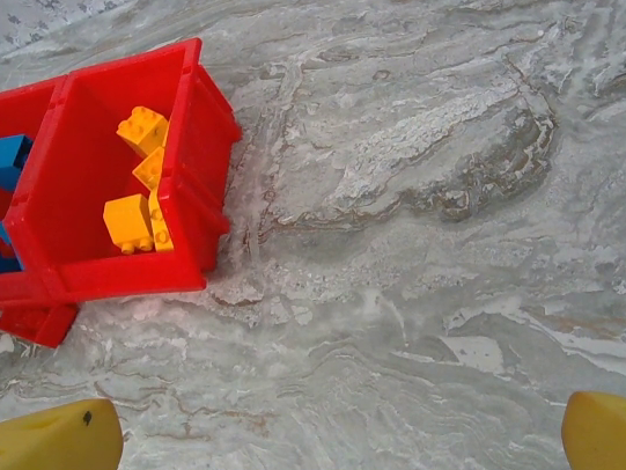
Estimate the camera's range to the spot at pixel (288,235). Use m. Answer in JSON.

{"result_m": 0.329}

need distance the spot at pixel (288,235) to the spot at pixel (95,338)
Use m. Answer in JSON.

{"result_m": 0.166}

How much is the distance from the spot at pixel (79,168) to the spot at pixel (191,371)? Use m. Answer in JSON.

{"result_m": 0.181}

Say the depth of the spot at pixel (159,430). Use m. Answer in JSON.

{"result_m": 0.293}

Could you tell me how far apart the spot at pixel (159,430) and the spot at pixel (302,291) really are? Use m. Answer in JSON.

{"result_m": 0.129}

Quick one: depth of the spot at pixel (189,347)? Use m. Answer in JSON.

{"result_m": 0.313}

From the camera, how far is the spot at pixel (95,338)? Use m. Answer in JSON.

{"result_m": 0.344}

